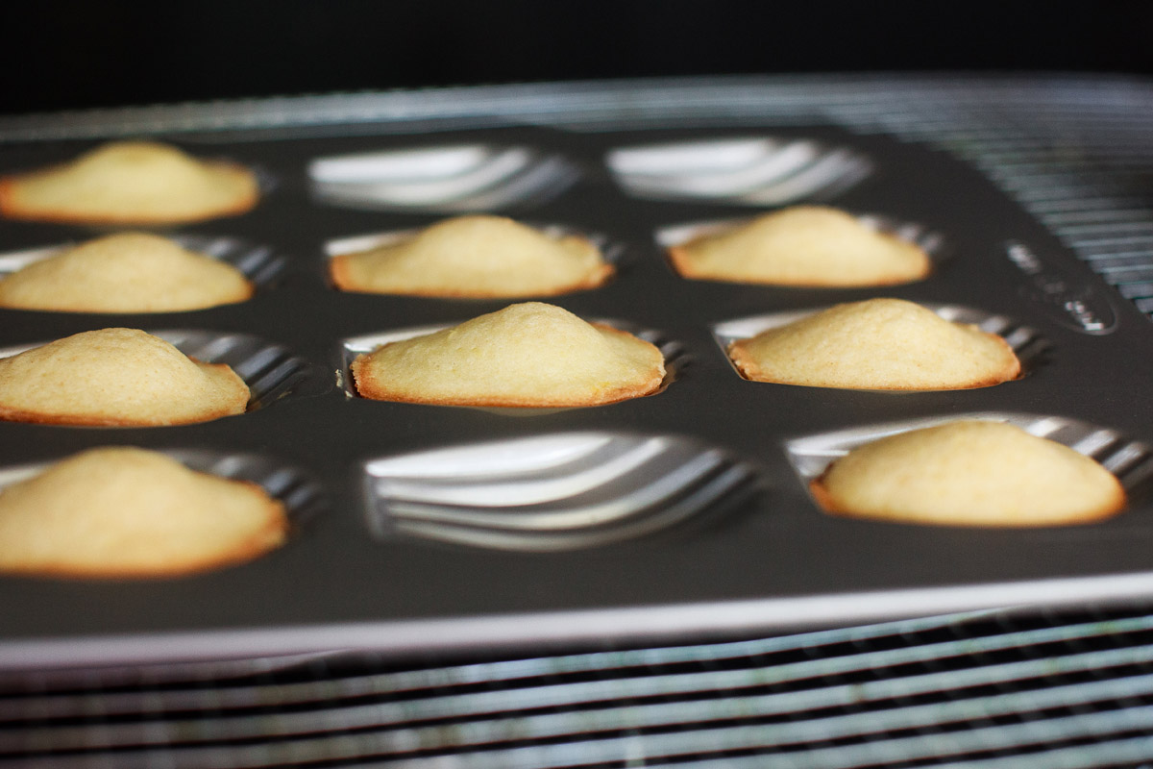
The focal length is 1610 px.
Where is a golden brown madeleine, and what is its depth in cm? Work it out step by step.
Location: (969, 479)
Endpoints: (818, 479), (1119, 483)
Span in pixels = sqrt((1119 - 818)^2 + (483 - 479)^2) = 301 px
Actual span: about 5.9 cm
Distance = focal length * actual span / span in pixels = 1610 * 5.9 / 301 = 31.6 cm
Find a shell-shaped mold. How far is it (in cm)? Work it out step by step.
Location: (551, 491)
Endpoints: (368, 502), (755, 478)
Span in pixels = sqrt((755 - 368)^2 + (502 - 478)^2) = 388 px
Actual span: about 7.9 cm
Distance = focal length * actual span / span in pixels = 1610 * 7.9 / 388 = 32.8 cm
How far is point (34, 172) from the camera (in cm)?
44.5
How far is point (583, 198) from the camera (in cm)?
45.1
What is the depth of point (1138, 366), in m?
0.355
